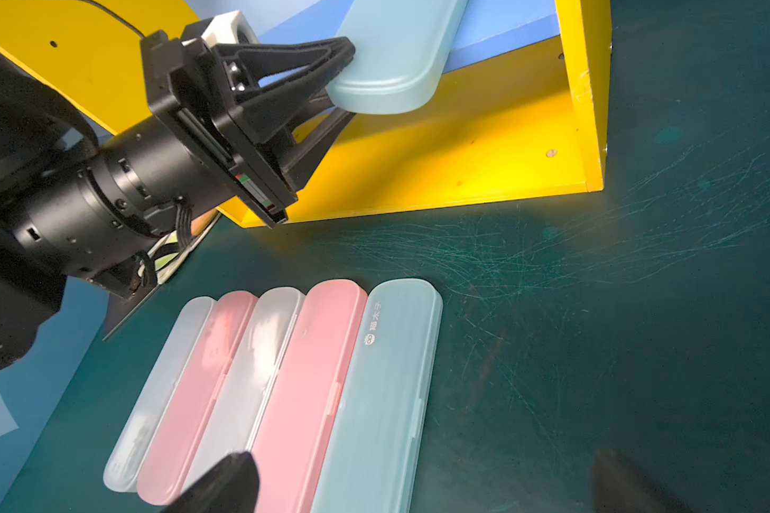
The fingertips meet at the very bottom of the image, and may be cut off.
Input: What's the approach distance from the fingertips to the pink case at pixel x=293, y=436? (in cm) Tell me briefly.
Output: I'd say 15.3 cm.
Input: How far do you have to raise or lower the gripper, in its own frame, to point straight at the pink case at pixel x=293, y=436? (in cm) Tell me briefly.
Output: The gripper should go 16.8 cm down.
